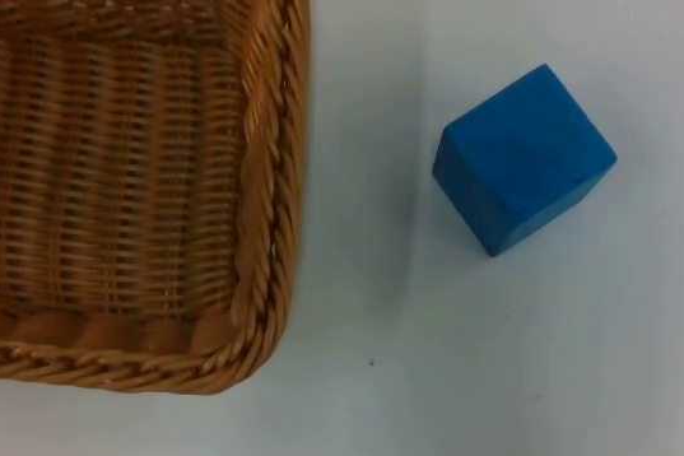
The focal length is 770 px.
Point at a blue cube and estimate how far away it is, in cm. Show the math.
Position in the image: (522, 157)
Edge pixels: (453, 203), (586, 114)
Size in pixels = √((586 - 453)² + (203 - 114)²) = 160 px
Actual size ≈ 6.7 cm
Distance from the camera = focal length × actual size / size in pixels = 770 × 6.7 / 160 = 32.2 cm
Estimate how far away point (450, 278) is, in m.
0.350
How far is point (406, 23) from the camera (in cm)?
37.0
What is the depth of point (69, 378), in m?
0.284
